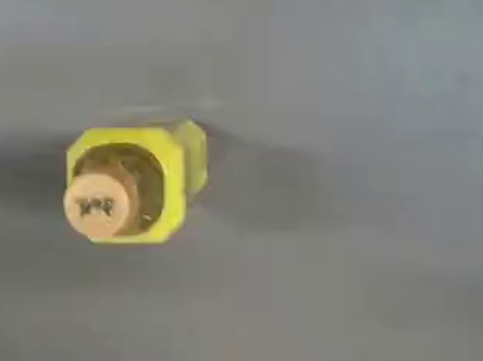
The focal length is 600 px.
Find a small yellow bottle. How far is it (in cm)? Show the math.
Location: (134, 175)
Opposite edges: (135, 128), (135, 243)
Size in pixels = 243 - 128 = 115 px
True size ~ 5.9 cm
Distance = focal length * true size / size in pixels = 600 * 5.9 / 115 = 30.8 cm
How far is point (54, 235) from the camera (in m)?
0.48
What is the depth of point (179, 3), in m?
0.45
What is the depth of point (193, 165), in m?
0.40
